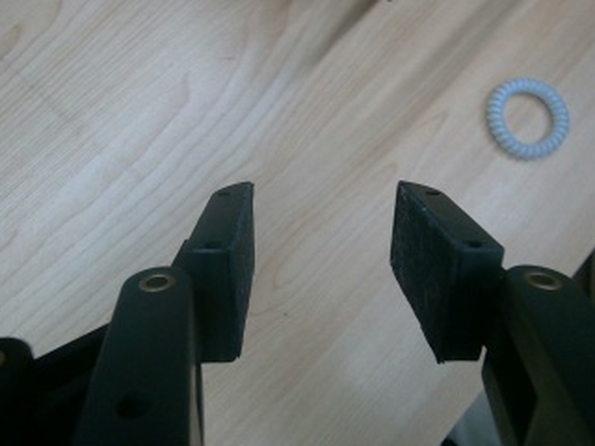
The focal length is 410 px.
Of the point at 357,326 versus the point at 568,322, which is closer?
the point at 568,322

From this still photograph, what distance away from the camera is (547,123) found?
10.20 inches

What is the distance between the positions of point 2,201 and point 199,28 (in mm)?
157

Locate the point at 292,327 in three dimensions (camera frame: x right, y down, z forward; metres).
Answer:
(-0.003, 0.060, 0.231)

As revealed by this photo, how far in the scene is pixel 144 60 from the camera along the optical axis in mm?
250

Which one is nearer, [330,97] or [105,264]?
[105,264]

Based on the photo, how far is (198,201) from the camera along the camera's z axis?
0.24 meters

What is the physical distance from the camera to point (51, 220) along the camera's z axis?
0.760 ft

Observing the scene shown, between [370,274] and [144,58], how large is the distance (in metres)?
0.19

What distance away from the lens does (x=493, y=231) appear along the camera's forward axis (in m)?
0.25

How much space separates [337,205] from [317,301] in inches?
2.31

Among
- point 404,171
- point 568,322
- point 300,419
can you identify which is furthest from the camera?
point 404,171

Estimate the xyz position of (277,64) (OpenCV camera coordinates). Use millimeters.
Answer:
(-12, -100, 255)

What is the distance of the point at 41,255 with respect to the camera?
0.23m

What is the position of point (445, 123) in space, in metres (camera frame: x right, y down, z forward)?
(0.094, -0.063, 0.256)

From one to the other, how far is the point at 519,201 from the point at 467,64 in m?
0.10

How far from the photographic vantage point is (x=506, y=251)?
24.6 centimetres

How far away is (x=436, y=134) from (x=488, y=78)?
0.177 ft

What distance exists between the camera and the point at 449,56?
26.3 cm

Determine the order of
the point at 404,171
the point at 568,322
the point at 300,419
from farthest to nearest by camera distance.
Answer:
the point at 404,171 → the point at 300,419 → the point at 568,322

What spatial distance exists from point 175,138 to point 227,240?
0.586ft

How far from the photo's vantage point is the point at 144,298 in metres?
0.07

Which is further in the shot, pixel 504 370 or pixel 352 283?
pixel 352 283
